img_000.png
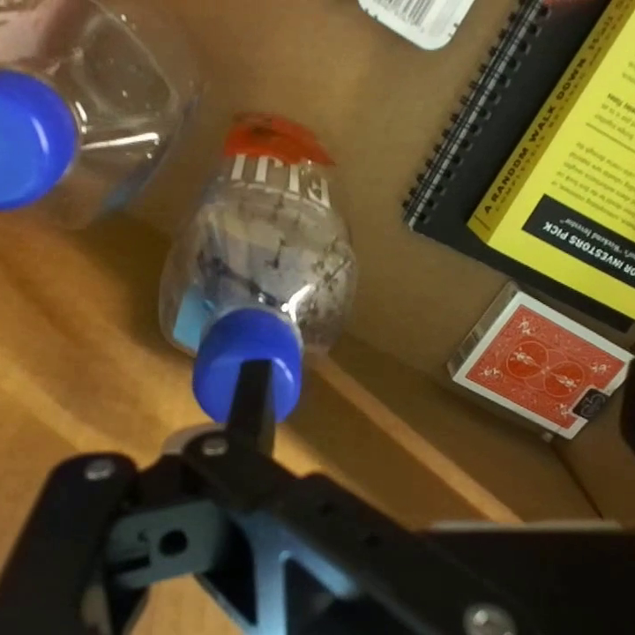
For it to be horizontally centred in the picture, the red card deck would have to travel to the left.
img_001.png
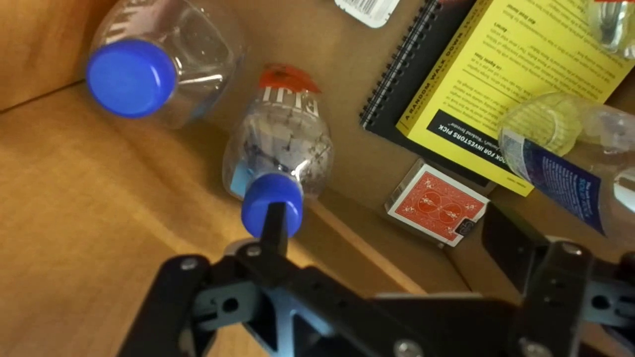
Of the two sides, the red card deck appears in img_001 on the right.
